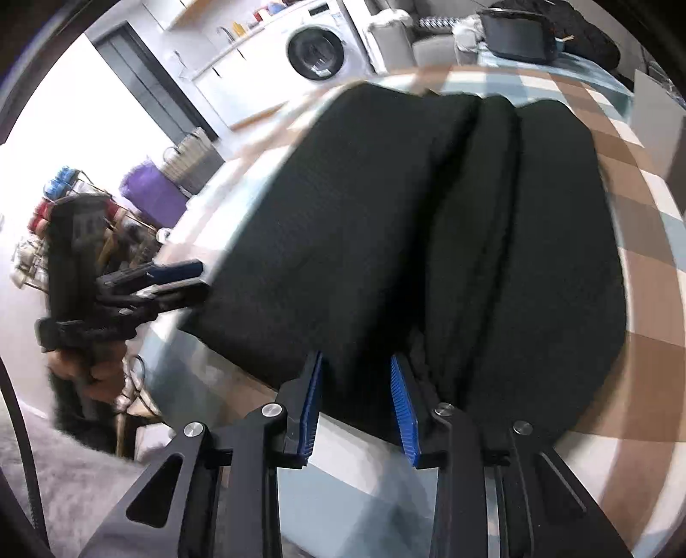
the point at <179, 156> depth from viewpoint (cm):
122.6
Euclidean distance the point at <466, 294> to the point at <129, 260> (cm):
176.7
the point at <241, 388> depth from viewpoint (cm):
16.2
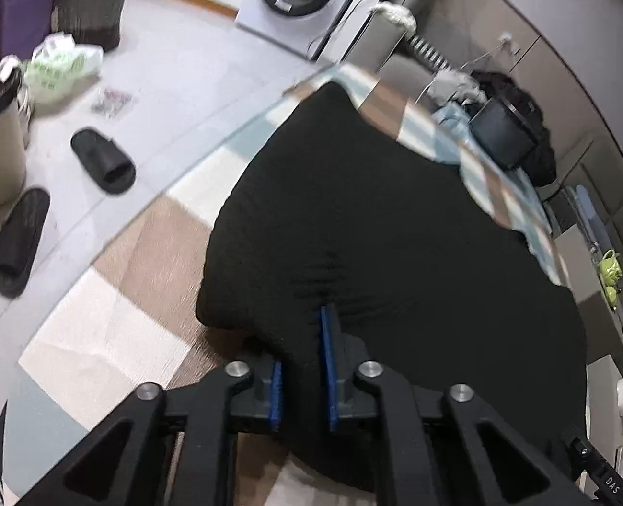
the point at <192, 7> depth from viewpoint (cm):
164.4
Euclidean distance the point at <264, 61> to the point at <504, 155> (cm):
142.9
the point at <264, 61> depth from viewpoint (cm):
150.2
